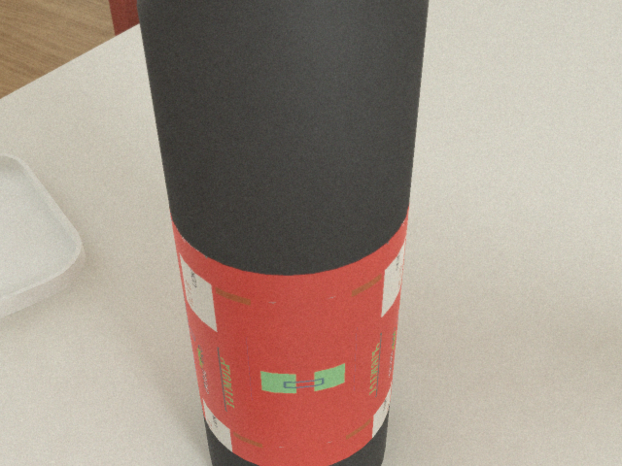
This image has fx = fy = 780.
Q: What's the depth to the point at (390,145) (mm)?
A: 239 millimetres
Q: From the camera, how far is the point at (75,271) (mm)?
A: 473 millimetres
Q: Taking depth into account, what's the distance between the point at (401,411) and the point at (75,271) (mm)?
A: 214 millimetres
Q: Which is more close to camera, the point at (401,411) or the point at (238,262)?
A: the point at (238,262)
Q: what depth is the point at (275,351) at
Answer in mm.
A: 281 millimetres
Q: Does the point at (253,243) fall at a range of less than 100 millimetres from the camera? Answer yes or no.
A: no
